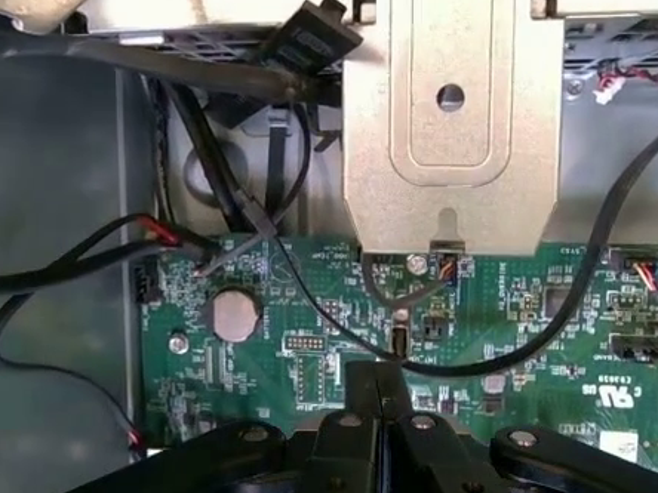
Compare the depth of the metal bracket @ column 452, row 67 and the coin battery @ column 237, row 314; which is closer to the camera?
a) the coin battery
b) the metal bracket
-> b
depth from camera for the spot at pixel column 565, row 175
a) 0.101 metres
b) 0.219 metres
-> b
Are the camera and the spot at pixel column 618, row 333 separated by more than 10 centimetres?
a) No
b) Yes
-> b
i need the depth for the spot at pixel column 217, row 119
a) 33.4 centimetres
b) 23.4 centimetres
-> b
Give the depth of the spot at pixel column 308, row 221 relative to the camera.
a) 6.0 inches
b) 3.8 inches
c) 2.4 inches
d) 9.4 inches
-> d
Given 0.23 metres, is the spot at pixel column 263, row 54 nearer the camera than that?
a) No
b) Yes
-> b
